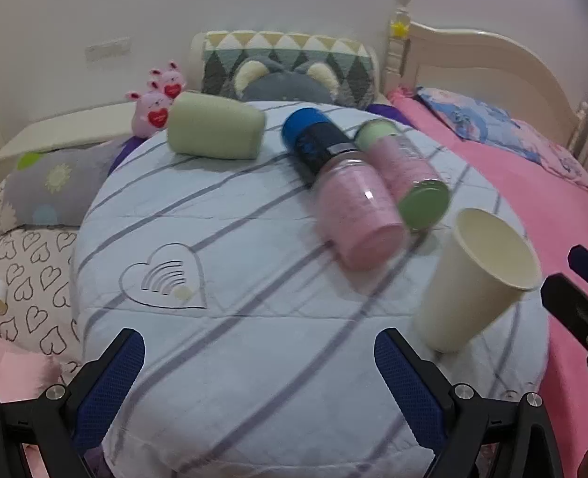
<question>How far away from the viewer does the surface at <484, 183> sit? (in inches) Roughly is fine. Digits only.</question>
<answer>15</answer>
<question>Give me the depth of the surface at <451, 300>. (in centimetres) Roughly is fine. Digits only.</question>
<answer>16</answer>
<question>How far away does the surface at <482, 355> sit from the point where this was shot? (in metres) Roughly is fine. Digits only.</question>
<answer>0.18</answer>
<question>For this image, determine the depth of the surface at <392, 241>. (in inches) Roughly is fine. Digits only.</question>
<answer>8</answer>
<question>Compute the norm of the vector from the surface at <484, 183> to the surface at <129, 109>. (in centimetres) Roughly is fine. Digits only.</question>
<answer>132</answer>
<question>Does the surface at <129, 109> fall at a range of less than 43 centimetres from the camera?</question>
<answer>No</answer>
